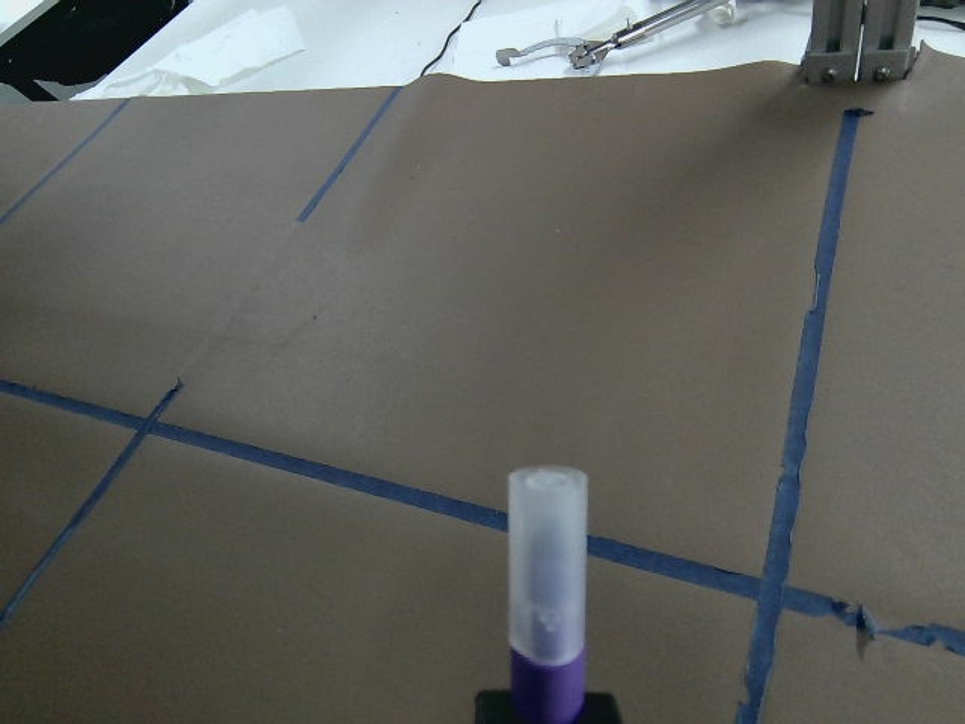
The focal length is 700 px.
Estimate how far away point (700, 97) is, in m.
0.534
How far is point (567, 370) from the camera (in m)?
0.407
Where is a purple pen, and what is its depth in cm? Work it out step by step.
Location: (548, 496)
Endpoints: (510, 595), (584, 595)
Size in pixels = 584 - 510 = 74 px
True size: about 1.4 cm
Depth = focal length * true size / size in pixels = 700 * 1.4 / 74 = 13.2 cm
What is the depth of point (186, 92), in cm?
104.4
